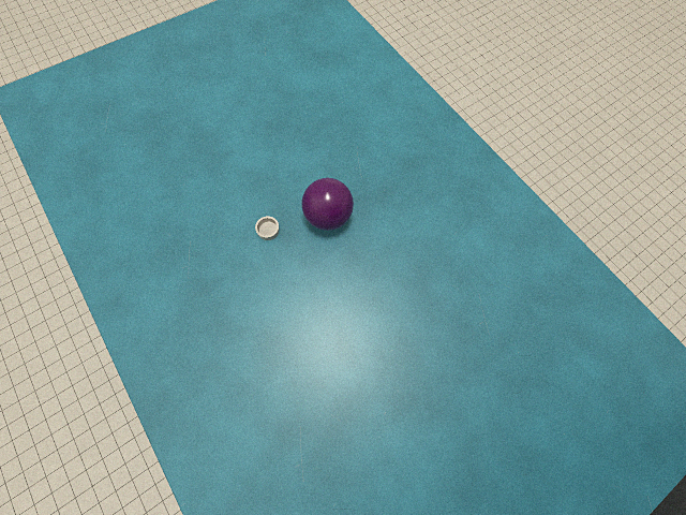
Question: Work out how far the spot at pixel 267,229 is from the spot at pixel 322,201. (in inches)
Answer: 3.8 in

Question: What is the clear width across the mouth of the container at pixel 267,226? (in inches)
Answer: 1.0 in

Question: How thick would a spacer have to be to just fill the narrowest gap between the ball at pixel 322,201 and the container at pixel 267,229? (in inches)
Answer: 1.5 in

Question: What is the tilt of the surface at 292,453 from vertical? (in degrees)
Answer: 90°

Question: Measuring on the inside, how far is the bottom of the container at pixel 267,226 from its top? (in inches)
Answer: 0.4 in

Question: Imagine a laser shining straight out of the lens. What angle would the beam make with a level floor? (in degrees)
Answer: 70°

